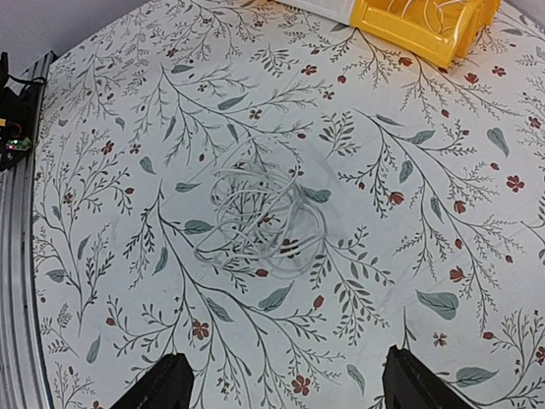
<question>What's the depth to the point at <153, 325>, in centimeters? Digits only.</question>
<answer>25.6</answer>
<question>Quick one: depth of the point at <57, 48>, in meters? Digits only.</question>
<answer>0.577</answer>
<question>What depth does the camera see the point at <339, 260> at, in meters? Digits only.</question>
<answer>0.246</answer>
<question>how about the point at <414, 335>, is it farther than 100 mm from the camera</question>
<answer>yep</answer>
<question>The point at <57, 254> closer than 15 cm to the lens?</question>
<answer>nope</answer>
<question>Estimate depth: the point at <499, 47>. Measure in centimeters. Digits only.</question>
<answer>30.0</answer>
